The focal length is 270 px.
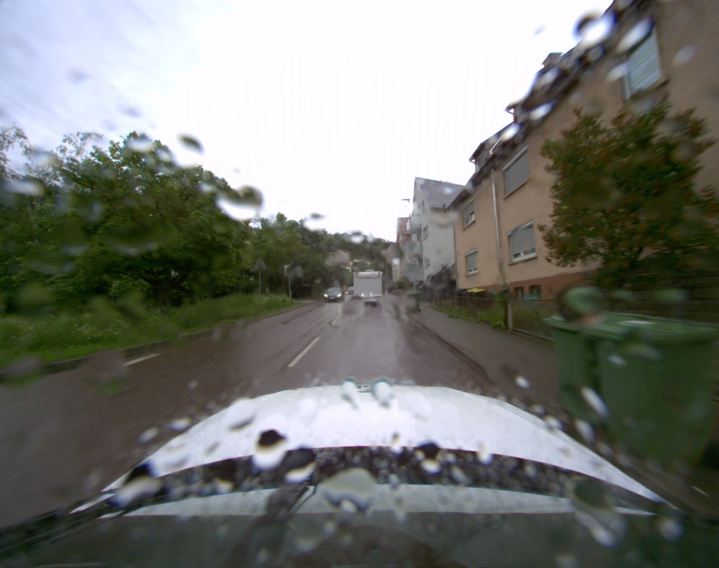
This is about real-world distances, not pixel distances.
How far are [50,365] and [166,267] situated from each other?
481cm

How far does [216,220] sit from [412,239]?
26.2 metres

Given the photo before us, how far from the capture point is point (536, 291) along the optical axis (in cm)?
997

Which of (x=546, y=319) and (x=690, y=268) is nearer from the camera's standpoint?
(x=546, y=319)

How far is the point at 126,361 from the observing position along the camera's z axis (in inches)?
236

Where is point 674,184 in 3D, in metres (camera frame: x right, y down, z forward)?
(5.08, -1.58, 4.41)

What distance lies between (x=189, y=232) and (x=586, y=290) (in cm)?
1281

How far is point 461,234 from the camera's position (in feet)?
55.1

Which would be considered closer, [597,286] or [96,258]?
[597,286]

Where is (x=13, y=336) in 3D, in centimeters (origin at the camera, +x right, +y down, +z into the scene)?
(-804, 123, 615)

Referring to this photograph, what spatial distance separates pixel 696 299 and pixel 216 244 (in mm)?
12863

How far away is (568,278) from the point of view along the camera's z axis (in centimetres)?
812

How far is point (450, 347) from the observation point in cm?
644

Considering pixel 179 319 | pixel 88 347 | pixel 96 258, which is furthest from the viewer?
pixel 179 319

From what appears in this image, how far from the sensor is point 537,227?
6327 millimetres

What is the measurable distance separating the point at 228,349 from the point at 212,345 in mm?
898

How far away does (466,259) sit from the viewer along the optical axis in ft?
53.7

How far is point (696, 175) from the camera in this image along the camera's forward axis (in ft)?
16.2

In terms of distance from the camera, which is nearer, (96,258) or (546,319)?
(546,319)

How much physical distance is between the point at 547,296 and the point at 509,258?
2.76 metres

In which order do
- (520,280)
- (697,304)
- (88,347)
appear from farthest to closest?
1. (520,280)
2. (88,347)
3. (697,304)

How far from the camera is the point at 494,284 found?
42.1ft

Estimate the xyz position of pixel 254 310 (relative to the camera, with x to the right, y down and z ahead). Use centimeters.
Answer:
(-573, 146, 1399)
